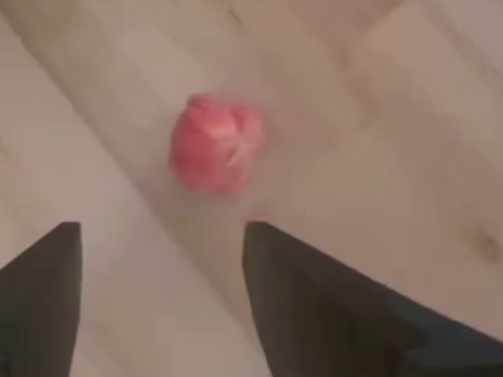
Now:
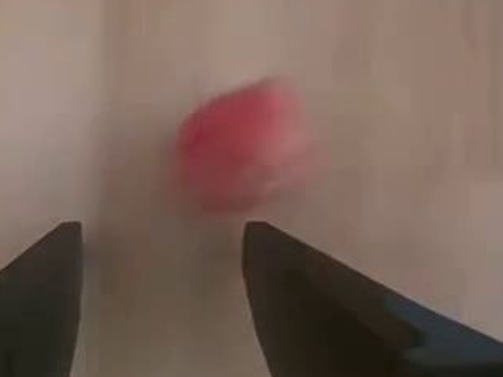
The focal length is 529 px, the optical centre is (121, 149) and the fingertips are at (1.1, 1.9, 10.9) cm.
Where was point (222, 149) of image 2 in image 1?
[205, 146]
